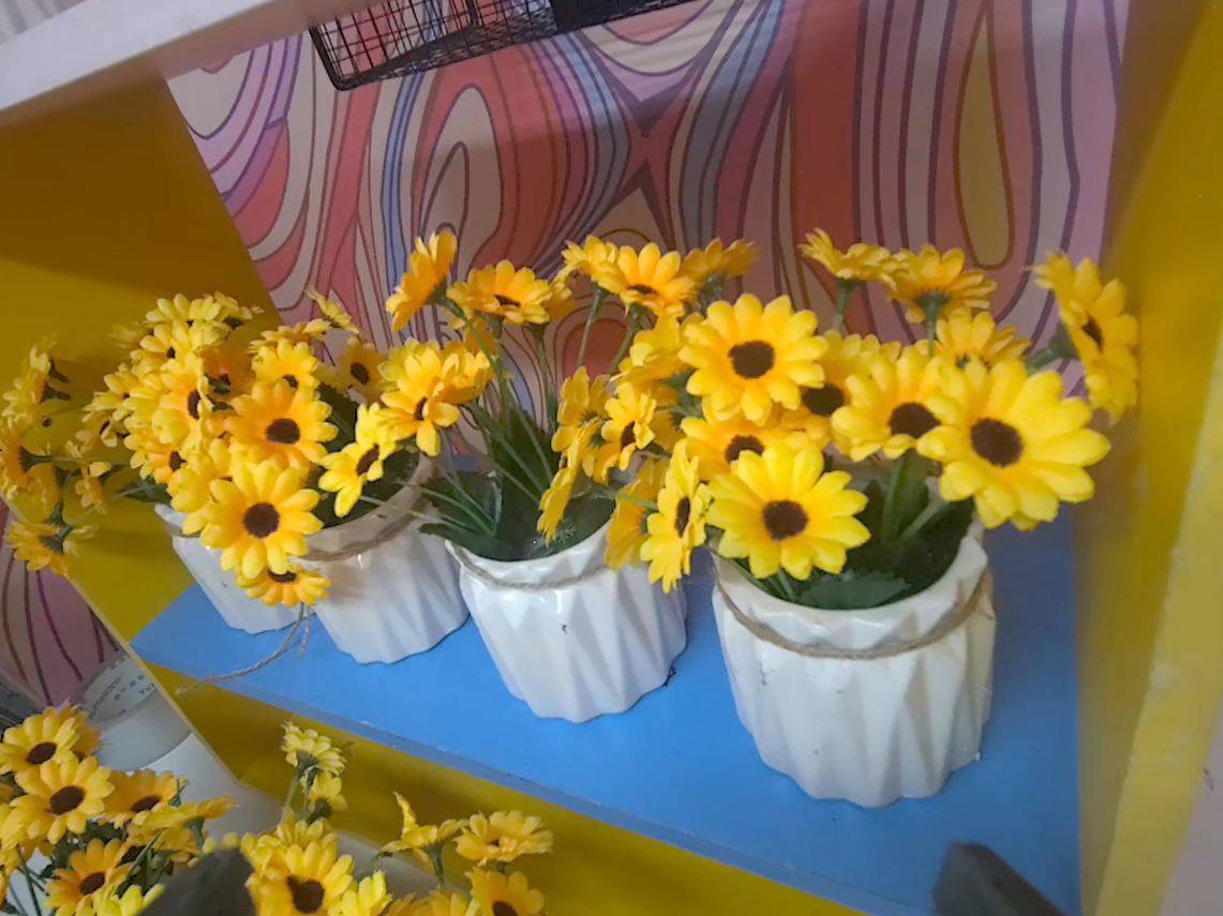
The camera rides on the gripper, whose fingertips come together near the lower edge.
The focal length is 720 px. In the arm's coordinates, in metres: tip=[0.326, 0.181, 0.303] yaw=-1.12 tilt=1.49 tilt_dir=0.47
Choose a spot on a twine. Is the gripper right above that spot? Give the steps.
Twine: at (981, 596)
Going straight down, the gripper lands: below the picture
Offset right in the picture ≈ 0.100 m
Offset up in the picture ≈ 0.116 m
Picture right, in the arm's axes = (cos(yaw), sin(yaw)) = (cos(-1.12), sin(-1.12)) = (0.436, -0.900)
Picture up, in the arm's axes = (-sin(yaw), cos(yaw)) = (0.900, 0.436)
Move = offset right × picture right + offset up × picture up = 0.100 × (0.436, -0.900) + 0.116 × (0.900, 0.436) = (0.148, -0.039) m
New position = tip + move = (0.326, 0.181) + (0.148, -0.039) = (0.474, 0.142) m
Distance to move = √(0.148² + (-0.039)²) = 0.153 m
Lined up (within 0.02 m)? 0.153 ≥ 0.02, so no
